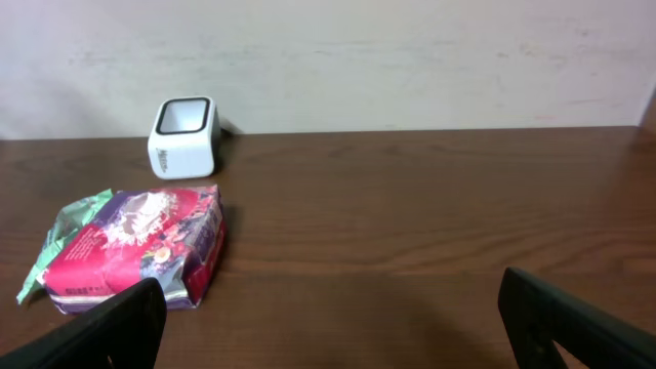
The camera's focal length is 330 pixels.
> By how much should the gripper move forward to bring its tips level with the white barcode scanner @ 186,132? Roughly is fine. Use a full sentence.
Along the gripper's pointing direction, the white barcode scanner @ 186,132 lies ahead of the fingertips by 38 cm.
> Could you tell me how far to the left or right the white barcode scanner @ 186,132 is from the fingers? Roughly is fine. Use a full sentence.
Measured sideways from the fingers, the position of the white barcode scanner @ 186,132 is 20 cm to the left.
